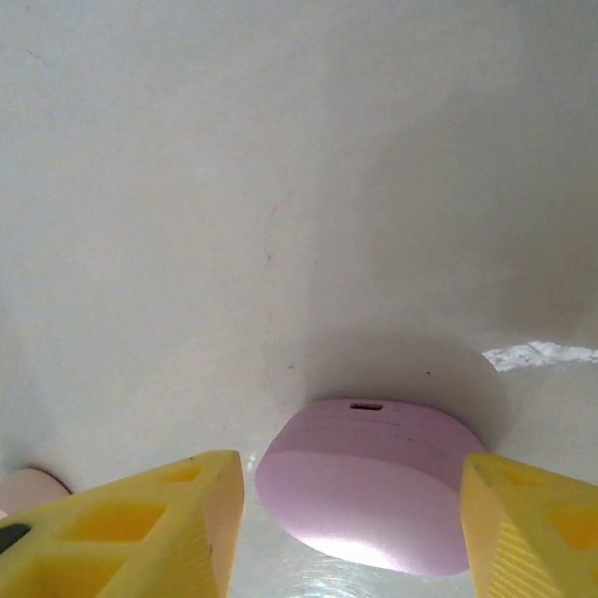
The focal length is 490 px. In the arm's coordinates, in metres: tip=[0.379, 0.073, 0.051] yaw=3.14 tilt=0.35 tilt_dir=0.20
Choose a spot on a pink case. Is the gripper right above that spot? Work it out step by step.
Pink case: at (360, 476)
Spot straight below the gripper: (399, 368)
Gap right in the image ~ -0.002 m
Gap up in the image ~ -0.015 m
Image right, in the arm's axes = (cos(yaw), sin(yaw)) = (cos(3.14), sin(3.14)) = (-1.000, 0.002)
Image up, in the arm's axes = (-sin(yaw), cos(yaw)) = (-0.002, -1.000)
Move = gap right * image right + gap up * image up = -0.002 * (-1.000, 0.002) + (-0.015) * (-0.002, -1.000) = (0.002, 0.015) m
Goal = tip + move = (0.379, 0.073) + (0.002, 0.015) = (0.381, 0.088) m
Distance to move = sqrt(0.002**2 + 0.015**2) = 0.015 m
Lined up (within 0.02 m)? 0.015 < 0.02, so yes
